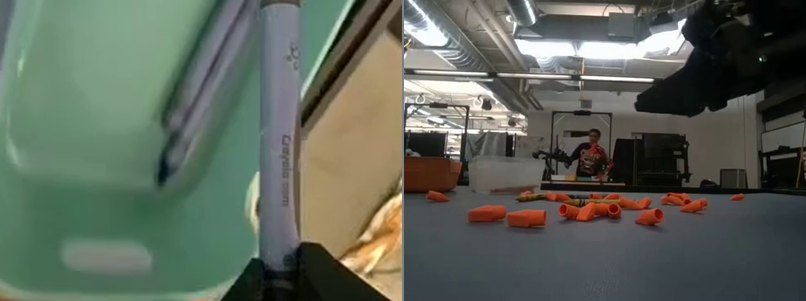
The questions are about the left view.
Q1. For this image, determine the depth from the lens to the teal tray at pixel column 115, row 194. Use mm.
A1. 212 mm

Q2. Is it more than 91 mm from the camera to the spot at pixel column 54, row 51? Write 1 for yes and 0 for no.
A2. 1

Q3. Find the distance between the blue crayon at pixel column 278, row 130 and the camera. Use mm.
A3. 103 mm

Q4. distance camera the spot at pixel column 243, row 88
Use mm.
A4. 203 mm

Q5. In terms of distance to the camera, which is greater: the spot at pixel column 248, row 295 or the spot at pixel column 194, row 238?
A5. The spot at pixel column 194, row 238

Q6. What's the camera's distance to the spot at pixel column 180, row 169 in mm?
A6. 219 mm

